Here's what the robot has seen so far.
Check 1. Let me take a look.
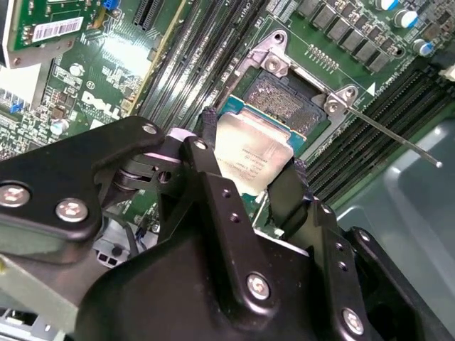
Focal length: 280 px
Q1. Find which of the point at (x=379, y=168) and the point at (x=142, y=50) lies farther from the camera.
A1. The point at (x=379, y=168).

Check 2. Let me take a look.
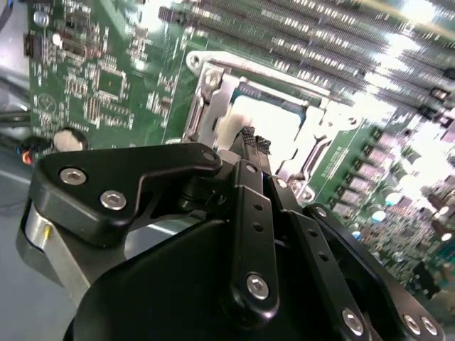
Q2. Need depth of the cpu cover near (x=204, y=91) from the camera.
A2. 158 mm.

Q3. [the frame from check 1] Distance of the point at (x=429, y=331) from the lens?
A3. 78 mm.

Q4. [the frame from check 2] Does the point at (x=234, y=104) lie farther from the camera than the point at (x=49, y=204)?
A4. Yep.

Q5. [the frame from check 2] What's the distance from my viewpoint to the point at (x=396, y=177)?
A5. 168 mm.

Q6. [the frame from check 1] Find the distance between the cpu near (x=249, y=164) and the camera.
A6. 150 mm.

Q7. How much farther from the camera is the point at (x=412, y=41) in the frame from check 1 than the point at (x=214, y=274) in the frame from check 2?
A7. 86 mm.

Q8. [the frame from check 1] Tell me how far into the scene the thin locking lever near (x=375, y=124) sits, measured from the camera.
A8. 148 mm.

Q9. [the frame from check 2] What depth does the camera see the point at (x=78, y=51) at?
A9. 148 mm.

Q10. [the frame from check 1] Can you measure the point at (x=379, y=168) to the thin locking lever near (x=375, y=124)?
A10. 66 mm.

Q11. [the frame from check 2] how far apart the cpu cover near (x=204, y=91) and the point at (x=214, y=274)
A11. 113 mm.

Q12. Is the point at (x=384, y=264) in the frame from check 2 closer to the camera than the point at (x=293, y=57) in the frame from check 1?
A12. Nope.

